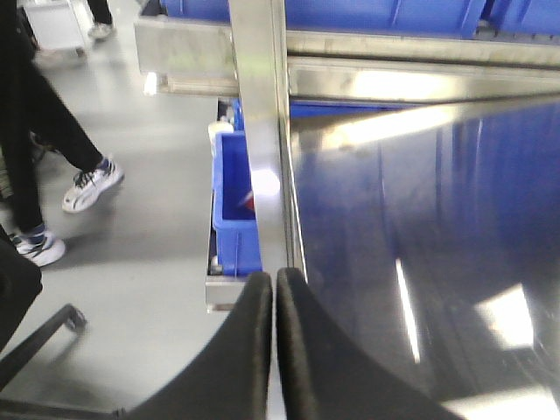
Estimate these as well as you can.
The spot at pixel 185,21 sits 1.9 feet from the camera.
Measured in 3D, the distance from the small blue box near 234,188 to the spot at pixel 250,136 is 1.6 feet.
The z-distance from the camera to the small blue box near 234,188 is 3.6 feet.
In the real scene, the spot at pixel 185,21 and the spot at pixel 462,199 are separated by 1.3 feet, point to point.
